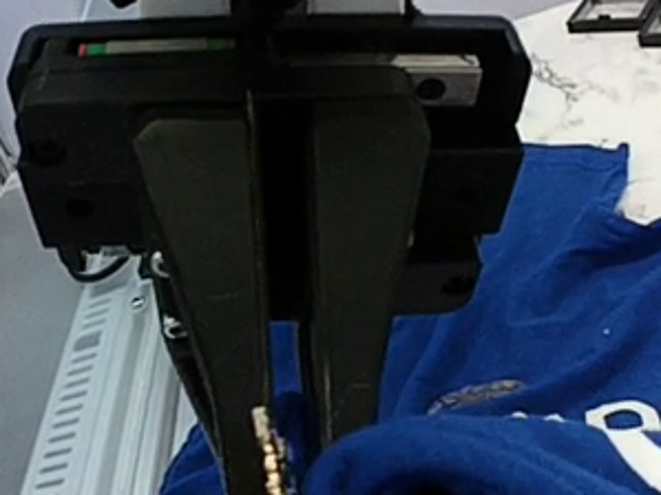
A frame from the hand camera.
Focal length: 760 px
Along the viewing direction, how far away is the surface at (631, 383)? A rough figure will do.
0.29 m
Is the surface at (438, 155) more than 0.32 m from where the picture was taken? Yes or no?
No
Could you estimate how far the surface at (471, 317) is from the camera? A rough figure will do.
0.36 m
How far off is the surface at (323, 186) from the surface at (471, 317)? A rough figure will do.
0.25 m
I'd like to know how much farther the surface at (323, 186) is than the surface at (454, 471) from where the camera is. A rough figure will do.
0.03 m
